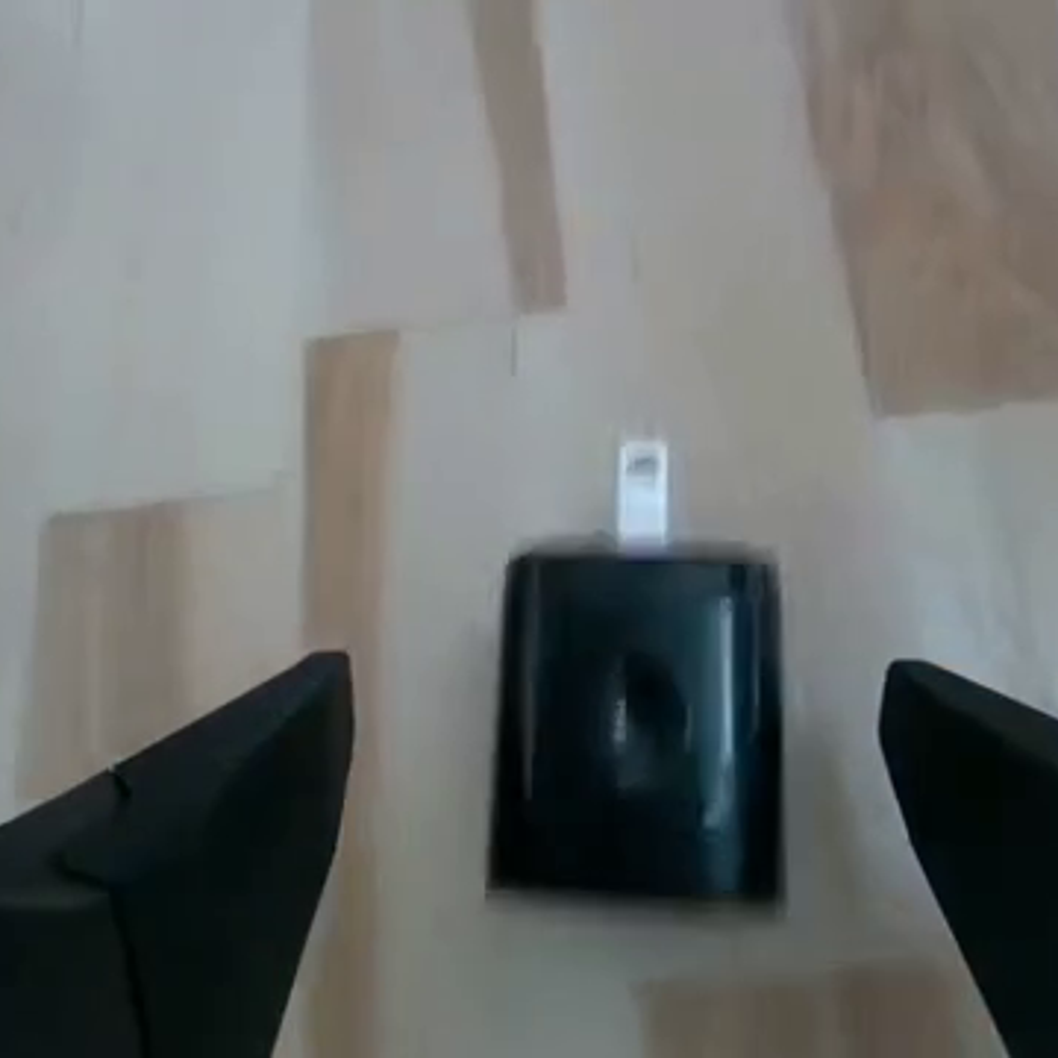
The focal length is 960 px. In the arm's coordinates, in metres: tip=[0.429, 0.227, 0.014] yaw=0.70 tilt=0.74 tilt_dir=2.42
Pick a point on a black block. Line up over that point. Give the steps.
Black block: at (639, 721)
Spot straight below the gripper: (625, 696)
Gap right in the image ≈ 0.002 m
Gap up in the image ≈ -0.004 m
Image right, in the arm's axes = (cos(yaw), sin(yaw)) = (cos(0.70), sin(0.70)) = (0.765, 0.644)
Image up, in the arm's axes = (-sin(yaw), cos(yaw)) = (-0.644, 0.765)
Move = gap right * image right + gap up * image up = 0.002 * (0.765, 0.644) + (-0.004) * (-0.644, 0.765) = (0.004, -0.002) m
New position = tip + move = (0.429, 0.227) + (0.004, -0.002) = (0.433, 0.225) m
Length of the move = sqrt(0.004^2 + (-0.002)^2) = 0.004 m
Lined up before the move (within 0.02 m)? 0.004 < 0.02, so yes
